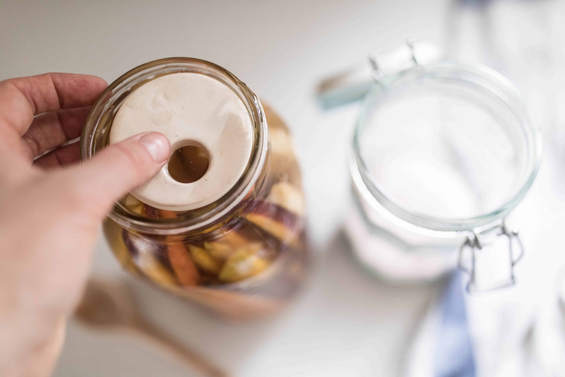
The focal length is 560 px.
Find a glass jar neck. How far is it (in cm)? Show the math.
Location: (203, 214)
Opposite edges: (114, 81), (240, 207)
Span in pixels = sqrt((240 - 114)**2 + (207 - 81)**2) = 178 px
True span ~ 8.6 cm
Distance = focal length * true span / span in pixels = 560 * 8.6 / 178 = 27.1 cm
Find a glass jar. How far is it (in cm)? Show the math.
Location: (219, 232)
Opposite edges: (128, 73), (275, 311)
Span in pixels = sqrt((275 - 128)**2 + (311 - 73)**2) = 280 px
True span ~ 14.5 cm
Distance = focal length * true span / span in pixels = 560 * 14.5 / 280 = 29.0 cm
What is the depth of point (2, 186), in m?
0.238
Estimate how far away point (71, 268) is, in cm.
23.6
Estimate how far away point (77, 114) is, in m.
0.338
